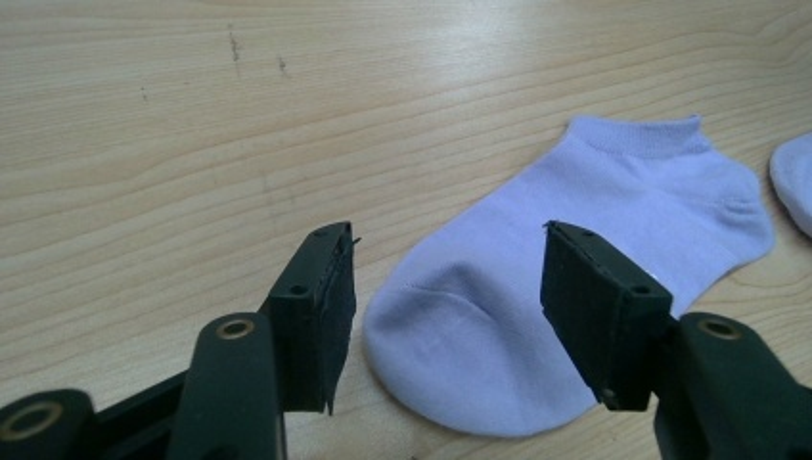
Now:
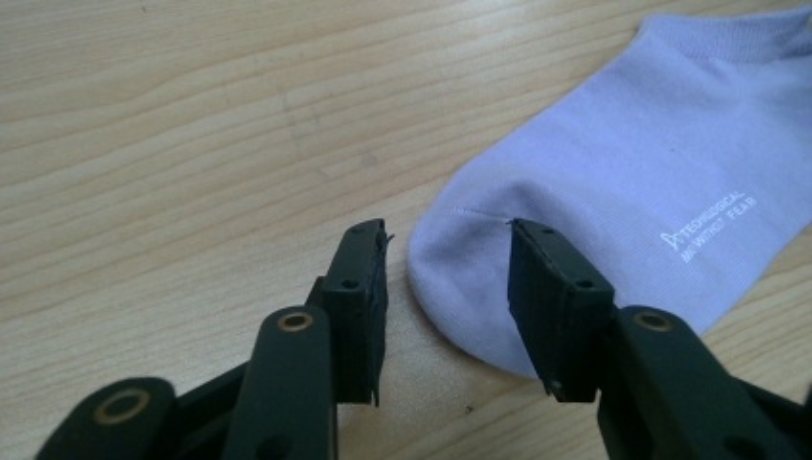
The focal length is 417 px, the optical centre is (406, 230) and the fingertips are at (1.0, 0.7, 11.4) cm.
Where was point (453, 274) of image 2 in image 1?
[402, 341]
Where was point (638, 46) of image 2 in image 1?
[565, 143]
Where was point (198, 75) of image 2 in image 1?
[190, 158]
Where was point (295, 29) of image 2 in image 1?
[277, 119]
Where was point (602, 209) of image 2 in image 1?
[526, 286]
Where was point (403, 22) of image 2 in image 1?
[370, 114]
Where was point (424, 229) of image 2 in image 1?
[378, 302]
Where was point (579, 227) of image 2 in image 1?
[506, 302]
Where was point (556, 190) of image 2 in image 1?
[488, 270]
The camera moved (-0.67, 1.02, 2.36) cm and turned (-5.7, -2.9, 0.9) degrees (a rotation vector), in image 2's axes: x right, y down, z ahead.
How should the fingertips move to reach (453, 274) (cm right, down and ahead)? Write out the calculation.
Same point in image 1: (402, 341)
Lens distortion: small
Without the rotation = (402, 341) rotated by (5.7, 2.9, -0.9) degrees = (424, 298)
Shift in x = 424 - 453 = -29 px
Pixels from centre = 424 - 406 = 18 px
Depth = (focal length · move right - pixels from centre · move ahead) / shift = (417 · (-0.67) - 18 · 2.36) / (-29) = (-279.39 - 42.48) / (-29) = -321.87 / (-29) = 11.1 cm
Right of the camera = (x - centre x) · depth / focal length = (453 - 406) · 11.1 / 417 = 1.3 cm
Down from the camera = (y - centre y) · depth / focal length = (274 - 230) · 11.1 / 417 = 1.2 cm
From the fingertips = (right, down, depth) - fingertips = (1.3, 1.2, 11.1) - (1.0, 0.7, 11.4) = (0.3, 0.5, -0.3) cm
Is that point where the fingertips would close? yes
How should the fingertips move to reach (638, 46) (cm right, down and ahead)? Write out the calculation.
Same point in image 1: (565, 143)
Lens distortion: small
Without the rotation = (565, 143) rotated by (5.7, 2.9, -0.9) degrees = (593, 93)
Shift in y = 93 - 46 = 47 px
Pixels from centre = 93 - 230 = -137 px
Depth = (focal length · move down - pixels from centre · move ahead) / shift = (417 · 1.02 - (-137) · 2.36) / 47 = (425.34 - (-323.32)) / 47 = 748.66 / 47 = 15.9 cm
Right of the camera ≈ 9.0 cm
Down from the camera ≈ -7.1 cm
From the fingertips = (right, down, depth) - fingertips = (9.0, -7.1, 15.9) - (1.0, 0.7, 11.4) = (8.0, -7.8, 4.5) cm
Is that point where the fingertips would close? no
